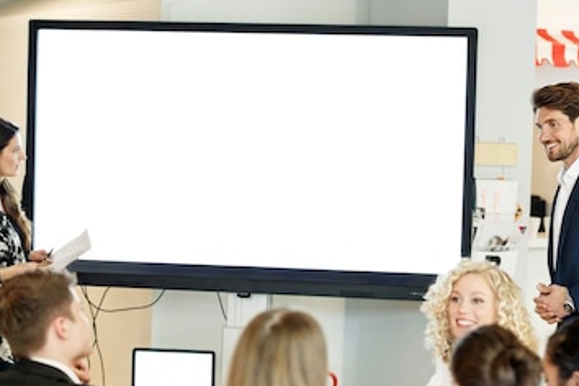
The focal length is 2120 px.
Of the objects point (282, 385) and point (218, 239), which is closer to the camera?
point (282, 385)

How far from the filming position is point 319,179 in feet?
24.5

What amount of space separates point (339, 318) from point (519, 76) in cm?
126

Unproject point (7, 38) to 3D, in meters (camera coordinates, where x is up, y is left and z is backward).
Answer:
(0.79, 1.44, -10.88)

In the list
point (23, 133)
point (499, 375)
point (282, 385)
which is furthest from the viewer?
point (23, 133)

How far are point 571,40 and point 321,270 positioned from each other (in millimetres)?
3471

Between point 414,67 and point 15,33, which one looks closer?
point 414,67

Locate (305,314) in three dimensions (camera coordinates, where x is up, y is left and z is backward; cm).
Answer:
(-20, -3, -343)

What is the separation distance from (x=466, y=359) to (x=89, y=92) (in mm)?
5193

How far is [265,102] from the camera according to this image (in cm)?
750

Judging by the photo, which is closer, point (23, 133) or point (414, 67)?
point (414, 67)

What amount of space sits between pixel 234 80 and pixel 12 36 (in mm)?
3457

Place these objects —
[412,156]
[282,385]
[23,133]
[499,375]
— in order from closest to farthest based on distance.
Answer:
[499,375], [282,385], [412,156], [23,133]

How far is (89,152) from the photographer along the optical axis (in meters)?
7.64

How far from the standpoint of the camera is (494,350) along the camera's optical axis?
2.57 meters

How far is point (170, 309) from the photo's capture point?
27.5ft

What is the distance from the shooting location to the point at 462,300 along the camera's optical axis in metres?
5.64

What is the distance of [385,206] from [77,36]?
130cm

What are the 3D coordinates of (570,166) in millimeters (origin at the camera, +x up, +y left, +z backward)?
(78, -812, -6103)

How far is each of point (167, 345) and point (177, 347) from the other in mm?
39

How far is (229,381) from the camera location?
11.1 feet

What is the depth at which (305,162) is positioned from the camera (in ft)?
24.6

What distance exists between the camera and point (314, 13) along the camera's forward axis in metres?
8.64
